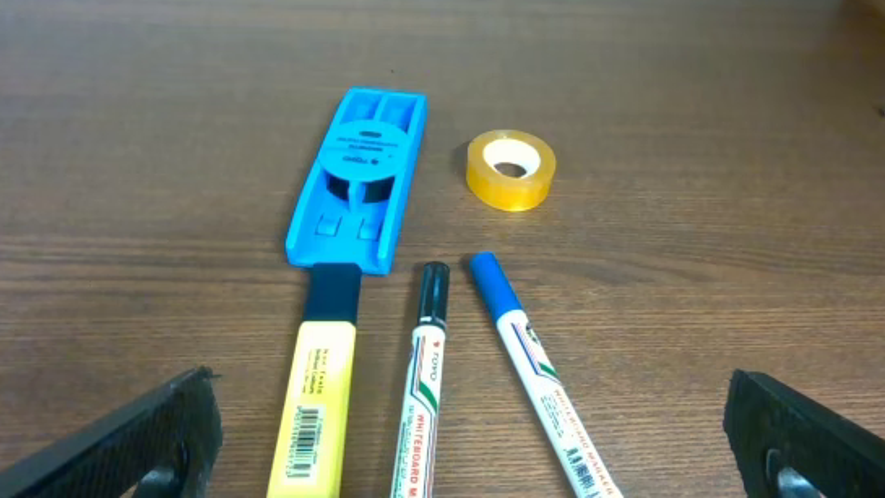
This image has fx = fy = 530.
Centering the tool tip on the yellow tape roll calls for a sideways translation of 23 millimeters to the right.
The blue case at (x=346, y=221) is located 207 millimeters from the end effector's fingertips.
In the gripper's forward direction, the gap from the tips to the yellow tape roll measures 247 millimeters.
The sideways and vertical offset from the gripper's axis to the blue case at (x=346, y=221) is 73 millimeters to the left and 57 millimeters down.
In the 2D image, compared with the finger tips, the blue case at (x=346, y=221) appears higher.
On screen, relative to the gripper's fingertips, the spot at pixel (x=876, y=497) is lower.
